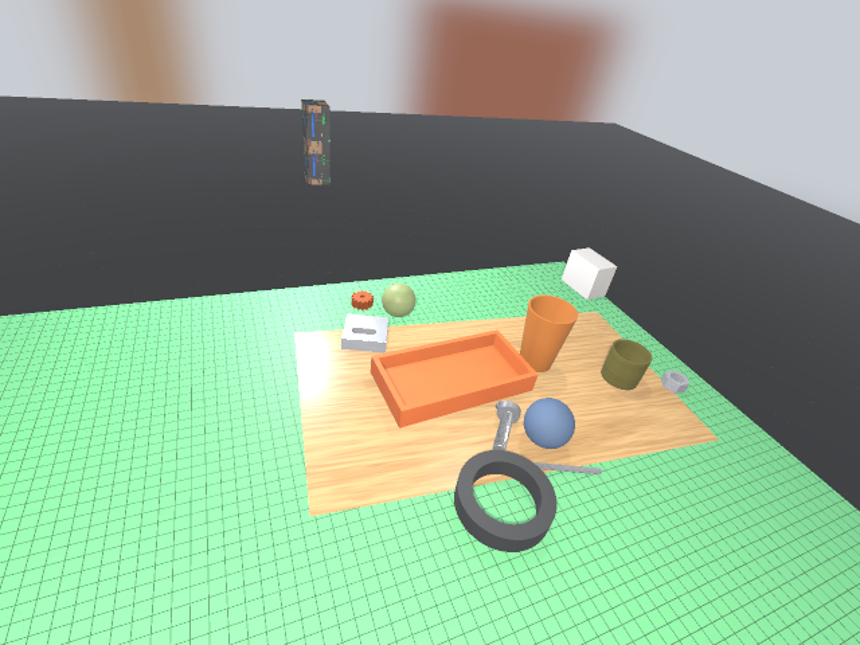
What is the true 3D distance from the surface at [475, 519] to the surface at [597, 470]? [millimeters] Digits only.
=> 182
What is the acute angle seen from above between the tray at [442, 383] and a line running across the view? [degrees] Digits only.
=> 26
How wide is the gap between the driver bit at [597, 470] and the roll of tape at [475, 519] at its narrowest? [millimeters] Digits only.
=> 12
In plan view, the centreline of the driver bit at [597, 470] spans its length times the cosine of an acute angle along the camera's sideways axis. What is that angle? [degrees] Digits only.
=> 1
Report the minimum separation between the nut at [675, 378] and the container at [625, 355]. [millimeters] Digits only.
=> 39
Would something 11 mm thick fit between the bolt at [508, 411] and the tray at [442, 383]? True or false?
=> true
